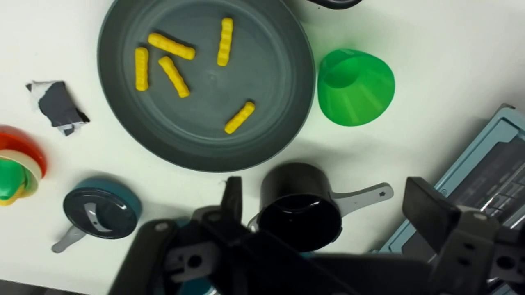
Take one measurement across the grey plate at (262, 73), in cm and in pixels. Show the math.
True span ~ 25.5 cm
Edge pixels: (101, 86), (314, 86)
Apparent span = 314 - 101 = 213 px
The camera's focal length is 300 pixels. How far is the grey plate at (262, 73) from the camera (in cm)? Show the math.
Distance from the camera = focal length * true span / apparent span = 300 * 25.5 / 213 = 35.9 cm
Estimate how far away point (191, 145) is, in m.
0.42
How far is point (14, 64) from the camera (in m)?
0.38
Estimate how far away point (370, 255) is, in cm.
9.8
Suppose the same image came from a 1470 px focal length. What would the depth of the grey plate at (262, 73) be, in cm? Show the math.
Distance from the camera = focal length * true span / apparent span = 1470 * 25.5 / 213 = 176.0 cm
